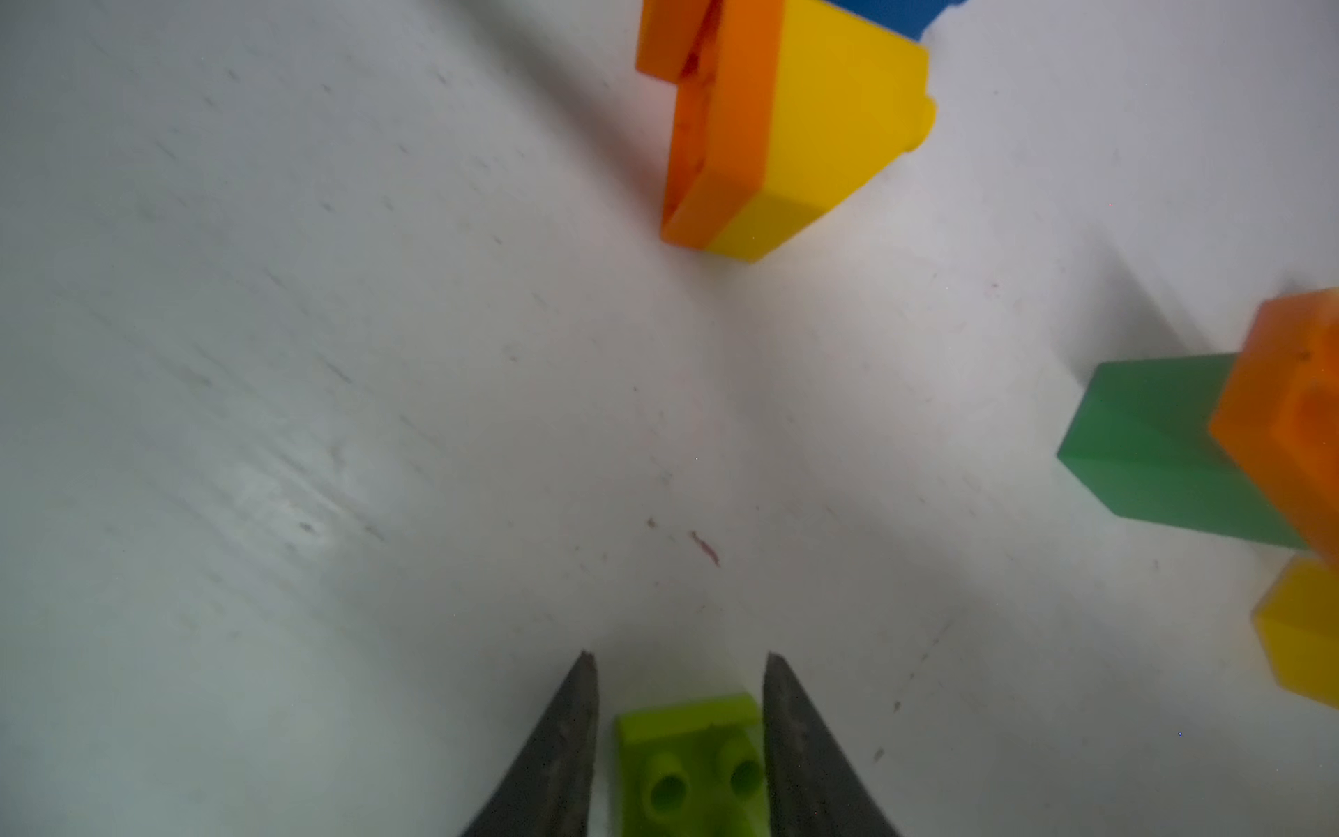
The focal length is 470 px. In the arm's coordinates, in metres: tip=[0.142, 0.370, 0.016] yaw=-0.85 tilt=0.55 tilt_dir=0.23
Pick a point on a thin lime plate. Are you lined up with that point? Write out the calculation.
Thin lime plate: at (689, 768)
Spot straight below the gripper: (664, 666)
Gap right in the image ≈ 0.002 m
Gap up in the image ≈ -0.015 m
Image right, in the arm's axes = (cos(yaw), sin(yaw)) = (cos(-0.85), sin(-0.85)) = (0.660, -0.751)
Image up, in the arm's axes = (-sin(yaw), cos(yaw)) = (0.751, 0.660)
Move = gap right × image right + gap up × image up = 0.002 × (0.660, -0.751) + (-0.015) × (0.751, 0.660) = (-0.010, -0.011) m
New position = tip + move = (0.142, 0.370) + (-0.010, -0.011) = (0.132, 0.359) m
Distance to move = √((-0.010)² + (-0.011)²) = 0.015 m
Lined up (within 0.02 m)? 0.015 < 0.02, so yes
